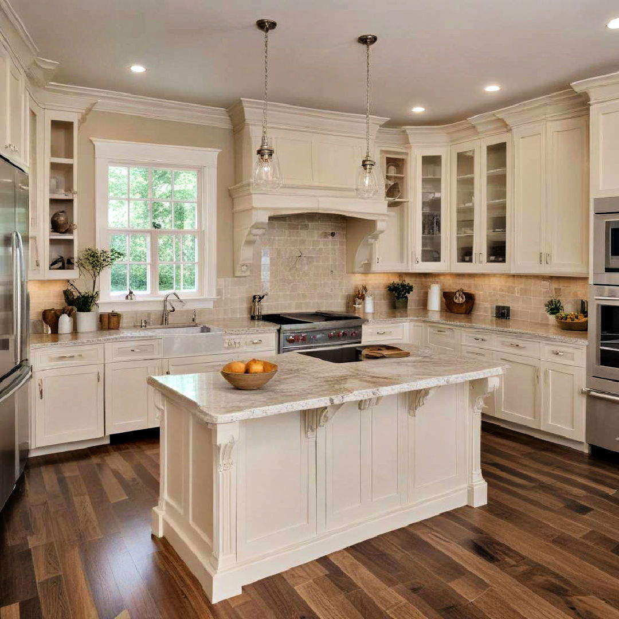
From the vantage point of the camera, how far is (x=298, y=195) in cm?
538

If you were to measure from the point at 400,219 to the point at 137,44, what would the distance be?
3399mm

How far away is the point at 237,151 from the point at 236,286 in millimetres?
1314

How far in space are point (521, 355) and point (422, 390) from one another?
2.16 meters

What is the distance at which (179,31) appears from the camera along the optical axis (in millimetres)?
3629

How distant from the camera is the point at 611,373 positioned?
14.1ft

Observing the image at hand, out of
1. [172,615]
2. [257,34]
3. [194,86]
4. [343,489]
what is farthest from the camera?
[194,86]

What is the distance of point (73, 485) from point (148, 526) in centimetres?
89

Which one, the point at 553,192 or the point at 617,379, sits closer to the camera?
the point at 617,379

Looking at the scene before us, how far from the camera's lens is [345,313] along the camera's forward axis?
6.26 metres

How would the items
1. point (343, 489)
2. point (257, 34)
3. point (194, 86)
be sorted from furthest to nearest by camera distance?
point (194, 86) → point (257, 34) → point (343, 489)

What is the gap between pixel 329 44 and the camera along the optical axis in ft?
12.6

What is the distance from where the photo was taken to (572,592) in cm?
259

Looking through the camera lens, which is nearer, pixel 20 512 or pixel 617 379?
pixel 20 512

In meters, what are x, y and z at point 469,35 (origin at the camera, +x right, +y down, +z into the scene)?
(1.03, -1.76, 3.69)

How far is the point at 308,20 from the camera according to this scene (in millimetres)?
3467

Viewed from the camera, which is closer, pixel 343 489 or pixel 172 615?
pixel 172 615

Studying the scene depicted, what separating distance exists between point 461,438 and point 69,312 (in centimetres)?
332

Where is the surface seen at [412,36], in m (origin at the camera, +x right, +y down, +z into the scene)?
(0.67, -1.76, 3.70)

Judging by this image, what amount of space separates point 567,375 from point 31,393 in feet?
13.6

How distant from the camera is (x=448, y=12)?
3352mm

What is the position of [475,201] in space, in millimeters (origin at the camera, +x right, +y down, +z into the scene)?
(1689, -1096, 5824)

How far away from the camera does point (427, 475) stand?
11.1ft
